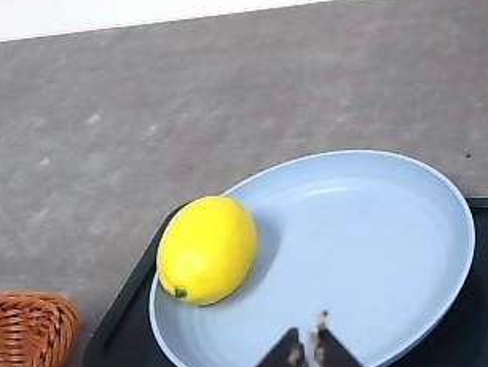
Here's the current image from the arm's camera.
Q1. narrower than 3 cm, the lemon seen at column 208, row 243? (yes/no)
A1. No.

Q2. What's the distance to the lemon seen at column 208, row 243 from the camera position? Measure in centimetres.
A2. 42.3 cm.

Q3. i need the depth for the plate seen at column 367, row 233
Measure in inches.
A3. 18.0 in.

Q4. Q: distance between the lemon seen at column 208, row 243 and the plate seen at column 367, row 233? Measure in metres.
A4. 0.103 m.

